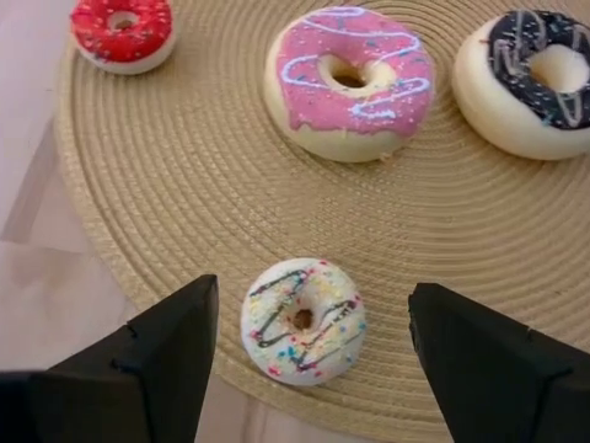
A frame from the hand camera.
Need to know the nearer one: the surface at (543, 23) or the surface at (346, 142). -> surface at (346, 142)
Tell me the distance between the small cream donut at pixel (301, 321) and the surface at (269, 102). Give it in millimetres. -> 100
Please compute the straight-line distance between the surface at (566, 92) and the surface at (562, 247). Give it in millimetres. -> 73
